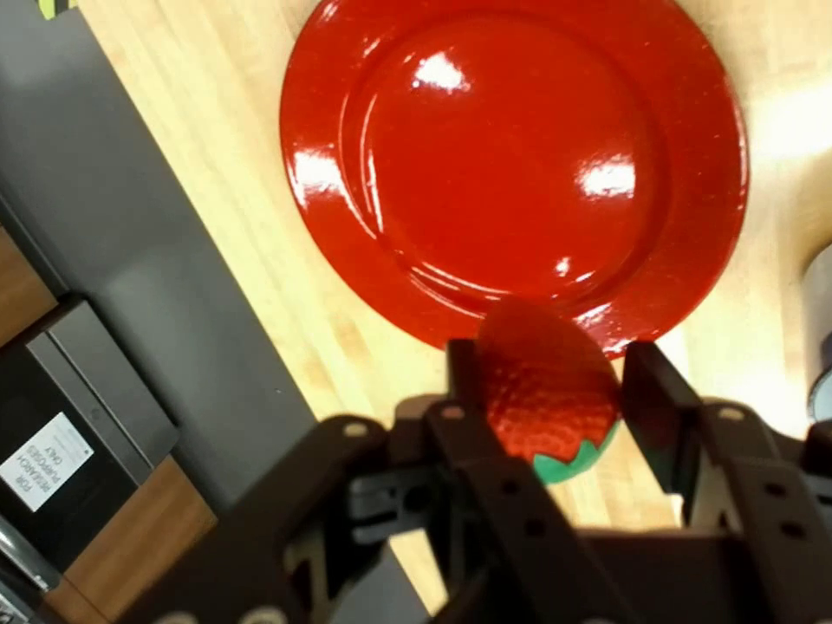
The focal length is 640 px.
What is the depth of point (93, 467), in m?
2.461
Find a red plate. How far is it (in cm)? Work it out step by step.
Pixel: (513, 141)
Opposite edges: (289, 177), (747, 177)
Size in pixels = 747 - 289 = 458 px
Physical size ≈ 25.9 cm
Distance = focal length * physical size / size in pixels = 640 * 25.9 / 458 = 36.2 cm
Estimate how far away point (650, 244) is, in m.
0.350
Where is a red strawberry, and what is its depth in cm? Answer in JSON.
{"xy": [552, 386], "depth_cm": 15.9}
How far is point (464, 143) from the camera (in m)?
0.362
